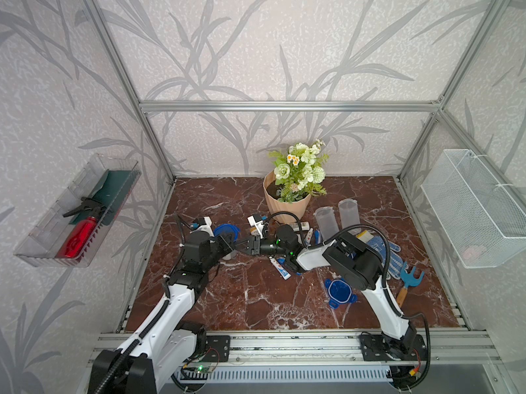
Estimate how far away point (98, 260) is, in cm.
77.8
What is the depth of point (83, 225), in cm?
61.9
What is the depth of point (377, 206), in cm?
111.8
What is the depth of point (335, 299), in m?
0.842
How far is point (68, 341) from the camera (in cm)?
66.5
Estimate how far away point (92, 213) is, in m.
0.652
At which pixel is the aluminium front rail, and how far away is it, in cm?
(240, 349), 76.1 cm
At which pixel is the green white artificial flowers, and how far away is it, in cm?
(298, 174), 85.9 cm
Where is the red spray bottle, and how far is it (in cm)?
(76, 243), 59.0 cm
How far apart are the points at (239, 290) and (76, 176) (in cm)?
61.6
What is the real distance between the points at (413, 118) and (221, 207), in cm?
92.4
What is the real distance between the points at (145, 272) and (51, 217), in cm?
39.0
